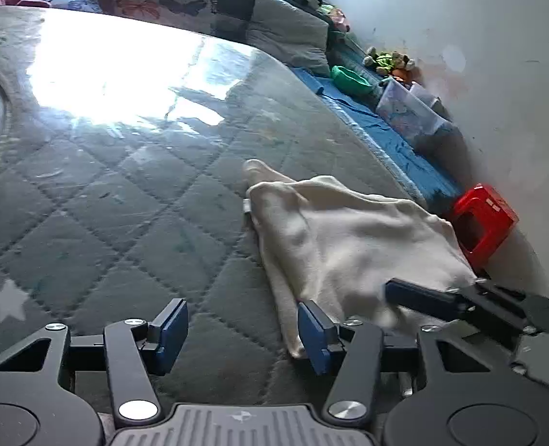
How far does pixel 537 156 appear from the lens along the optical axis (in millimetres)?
1576

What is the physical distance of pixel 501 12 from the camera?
157.9 cm

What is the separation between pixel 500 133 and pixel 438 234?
72.80 inches

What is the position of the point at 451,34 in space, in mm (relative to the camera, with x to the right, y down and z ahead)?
(1165, -1194, 1872)

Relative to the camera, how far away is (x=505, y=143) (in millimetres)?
1718

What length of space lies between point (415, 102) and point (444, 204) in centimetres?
64.3

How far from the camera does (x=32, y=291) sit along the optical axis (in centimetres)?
14.6

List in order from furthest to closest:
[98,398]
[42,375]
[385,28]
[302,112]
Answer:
[385,28] → [302,112] → [98,398] → [42,375]

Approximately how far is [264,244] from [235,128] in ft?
0.568

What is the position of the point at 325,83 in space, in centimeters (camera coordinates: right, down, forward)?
(31.9, -83.4, 202.5)

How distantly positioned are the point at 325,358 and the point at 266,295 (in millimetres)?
125

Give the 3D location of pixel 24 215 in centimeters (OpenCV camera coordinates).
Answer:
(-14.4, -0.4, 17.2)

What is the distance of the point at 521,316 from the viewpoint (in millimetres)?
186

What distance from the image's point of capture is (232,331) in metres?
0.193

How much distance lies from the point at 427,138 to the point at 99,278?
201.7 centimetres

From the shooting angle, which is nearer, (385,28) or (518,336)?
(518,336)

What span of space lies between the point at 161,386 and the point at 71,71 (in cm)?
31.8

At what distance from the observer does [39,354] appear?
0.254 ft

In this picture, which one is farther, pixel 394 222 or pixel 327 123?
pixel 327 123

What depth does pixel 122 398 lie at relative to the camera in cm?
6.3

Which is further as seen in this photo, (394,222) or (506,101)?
(506,101)

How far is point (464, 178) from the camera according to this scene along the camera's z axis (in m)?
1.942

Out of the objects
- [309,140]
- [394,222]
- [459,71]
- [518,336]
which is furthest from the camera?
[459,71]
